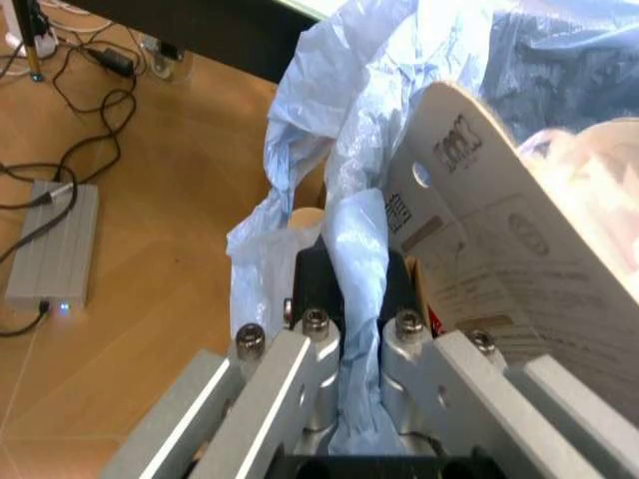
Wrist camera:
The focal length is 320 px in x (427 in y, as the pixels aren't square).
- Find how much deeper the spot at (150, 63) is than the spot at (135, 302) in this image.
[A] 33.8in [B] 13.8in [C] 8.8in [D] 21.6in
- [B]
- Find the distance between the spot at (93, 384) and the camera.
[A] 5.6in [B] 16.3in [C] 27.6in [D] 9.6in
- [C]
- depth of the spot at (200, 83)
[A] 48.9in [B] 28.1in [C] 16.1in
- [A]
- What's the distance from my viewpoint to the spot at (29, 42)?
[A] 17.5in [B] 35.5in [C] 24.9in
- [B]
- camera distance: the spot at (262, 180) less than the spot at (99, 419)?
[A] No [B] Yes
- [A]
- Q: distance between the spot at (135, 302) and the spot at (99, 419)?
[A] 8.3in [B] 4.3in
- [A]
